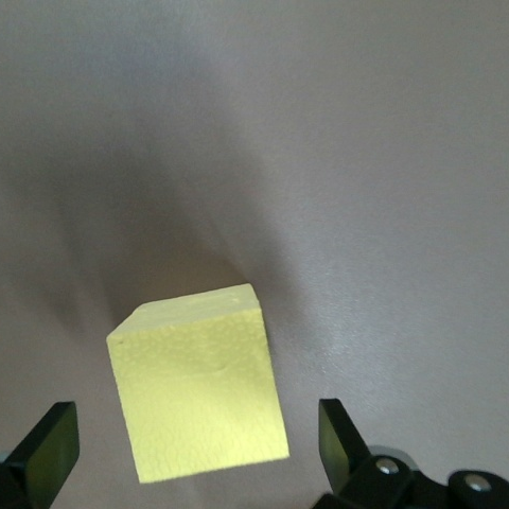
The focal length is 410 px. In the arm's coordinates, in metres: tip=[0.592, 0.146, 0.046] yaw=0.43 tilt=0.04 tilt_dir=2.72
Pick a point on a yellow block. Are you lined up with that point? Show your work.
Yellow block: at (189, 355)
Spot straight below the gripper: (199, 405)
Error right in the picture ≈ -0.002 m
Error up in the picture ≈ 0.026 m
Picture right, in the arm's axes = (cos(yaw), sin(yaw)) = (cos(0.43), sin(0.43)) = (0.909, 0.417)
Picture up, in the arm's axes = (-sin(yaw), cos(yaw)) = (-0.417, 0.909)
Move = error right × picture right + error up × picture up = -0.002 × (0.909, 0.417) + 0.026 × (-0.417, 0.909) = (-0.013, 0.023) m
New position = tip + move = (0.592, 0.146) + (-0.013, 0.023) = (0.579, 0.169) m
Distance to move = √((-0.013)² + 0.023²) = 0.026 m
Lined up (within 0.02 m)? 0.026 ≥ 0.02, so no
